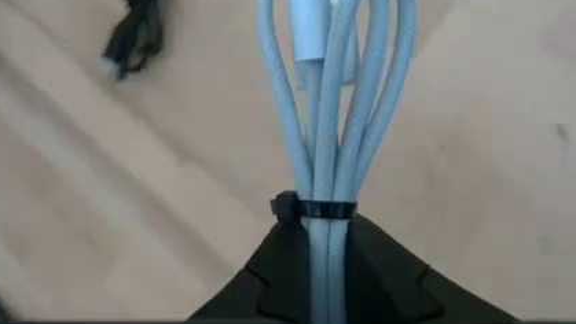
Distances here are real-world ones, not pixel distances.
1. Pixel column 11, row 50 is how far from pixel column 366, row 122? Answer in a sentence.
A string stretched from pixel column 366, row 122 to pixel column 11, row 50 would measure 401 millimeters.
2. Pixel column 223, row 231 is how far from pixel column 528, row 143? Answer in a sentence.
A string stretched from pixel column 528, row 143 to pixel column 223, row 231 would measure 202 millimeters.
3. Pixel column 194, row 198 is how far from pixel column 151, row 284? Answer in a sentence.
A string stretched from pixel column 151, row 284 to pixel column 194, row 198 would measure 79 millimeters.
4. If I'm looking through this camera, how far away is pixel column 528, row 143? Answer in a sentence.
The range from the camera to pixel column 528, row 143 is 251 millimeters.
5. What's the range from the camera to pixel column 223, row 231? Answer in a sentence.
From the viewpoint of this photo, pixel column 223, row 231 is 318 millimeters away.
